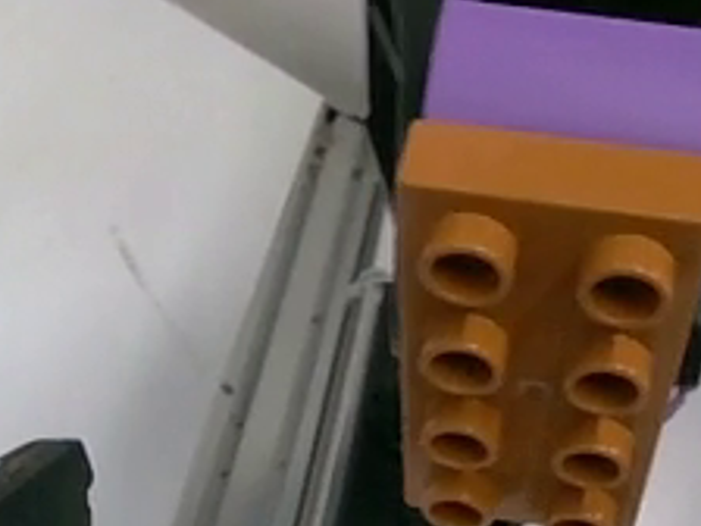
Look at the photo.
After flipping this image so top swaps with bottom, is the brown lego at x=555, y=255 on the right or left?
Right.
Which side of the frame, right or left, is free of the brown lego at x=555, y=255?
Left.
